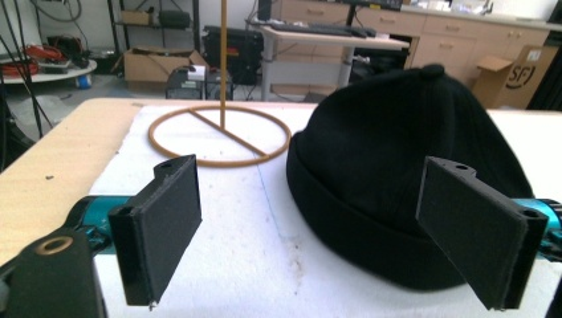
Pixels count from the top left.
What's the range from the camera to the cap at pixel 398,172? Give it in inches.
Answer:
7.1 in
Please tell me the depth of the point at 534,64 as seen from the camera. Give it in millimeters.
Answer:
2376 mm
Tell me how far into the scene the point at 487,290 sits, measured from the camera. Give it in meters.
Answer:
0.072 m
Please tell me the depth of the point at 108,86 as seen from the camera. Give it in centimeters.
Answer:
241.7 cm
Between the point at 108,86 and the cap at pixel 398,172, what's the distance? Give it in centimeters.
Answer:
278.4 cm
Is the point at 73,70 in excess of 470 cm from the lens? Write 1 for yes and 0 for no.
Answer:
0
